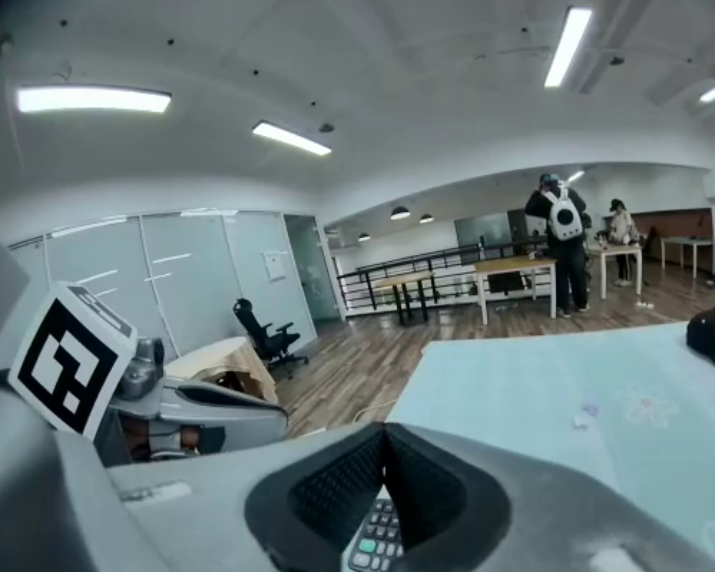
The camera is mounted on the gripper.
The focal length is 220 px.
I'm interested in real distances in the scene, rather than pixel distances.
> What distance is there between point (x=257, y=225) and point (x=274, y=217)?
Roughly 15.5 in in a straight line.
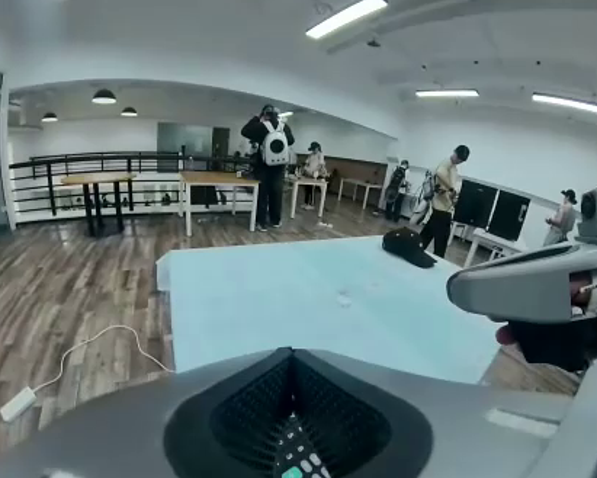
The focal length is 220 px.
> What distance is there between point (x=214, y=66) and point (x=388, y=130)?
Roughly 168.4 in in a straight line.
